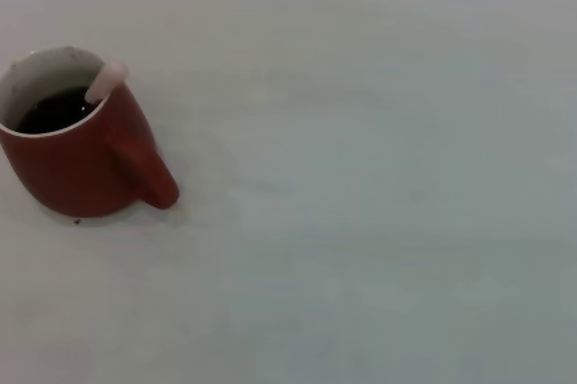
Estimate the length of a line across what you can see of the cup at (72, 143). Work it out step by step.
Actual size: about 9.6 cm
Edges: (15, 172), (140, 110)
Size in the image = sqrt((140 - 15)^2 + (172 - 110)^2) = 140 px
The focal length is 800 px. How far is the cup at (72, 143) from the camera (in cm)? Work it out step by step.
Distance = focal length * actual size / size in the image = 800 * 9.6 / 140 = 54.9 cm
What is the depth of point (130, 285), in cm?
55.0
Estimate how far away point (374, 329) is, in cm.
53.3
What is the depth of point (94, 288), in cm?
54.9
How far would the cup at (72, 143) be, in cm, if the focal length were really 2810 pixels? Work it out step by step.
Distance = focal length * actual size / size in the image = 2810 * 9.6 / 140 = 192.7 cm
